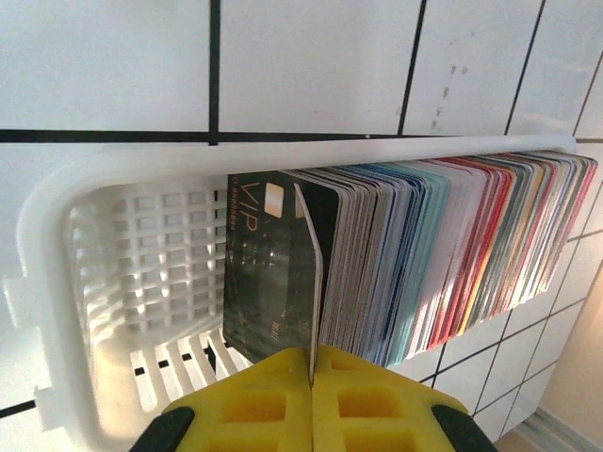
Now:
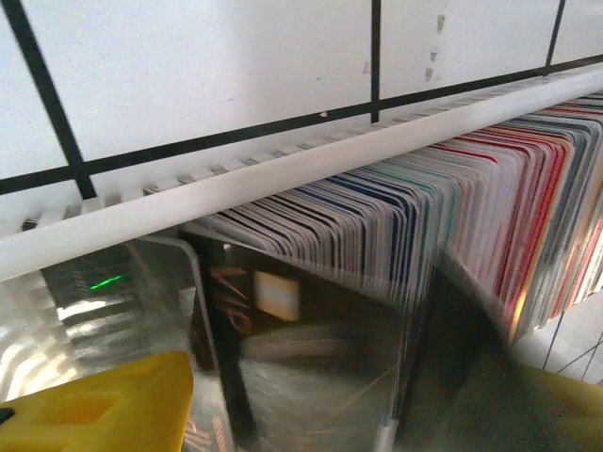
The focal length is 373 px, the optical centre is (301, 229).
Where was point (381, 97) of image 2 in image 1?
[403, 133]
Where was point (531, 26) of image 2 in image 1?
[497, 108]
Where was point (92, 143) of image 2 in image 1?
[227, 120]
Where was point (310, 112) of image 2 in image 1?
[360, 132]
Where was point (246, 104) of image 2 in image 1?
[324, 116]
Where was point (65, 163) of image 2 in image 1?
[207, 130]
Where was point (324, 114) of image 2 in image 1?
[368, 136]
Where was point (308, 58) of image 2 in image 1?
[366, 96]
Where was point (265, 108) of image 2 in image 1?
[334, 123]
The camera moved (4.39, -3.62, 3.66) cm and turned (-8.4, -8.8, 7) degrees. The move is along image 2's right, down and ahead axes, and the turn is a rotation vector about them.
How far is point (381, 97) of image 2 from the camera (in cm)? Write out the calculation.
Same point in image 1: (403, 133)
Lens distortion: small
Corrected for the turn = (403, 133) rotated by (8.4, 8.8, -7) degrees = (458, 48)
Disparity in x = 458 - 381 = 77 px
Pixels from centre = 458 - 301 = 157 px
Depth = (focal length * move right - pixels from centre * move ahead) / disparity = (373 * 4.39 - 157 * 3.66) / 77 = (1637.47 - 574.62) / 77 = 1062.85 / 77 = 13.8 cm
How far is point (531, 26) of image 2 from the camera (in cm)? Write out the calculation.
Same point in image 1: (497, 108)
Lens distortion: small
Corrected for the turn = (497, 108) rotated by (8.4, 8.8, -7) degrees = (572, -4)
Disparity in x = 572 - 531 = 41 px
Pixels from centre = 572 - 301 = 271 px
Depth = (focal length * move right - pixels from centre * move ahead) / disparity = (373 * 4.39 - 271 * 3.66) / 41 = (1637.47 - 991.86) / 41 = 645.61 / 41 = 15.7 cm
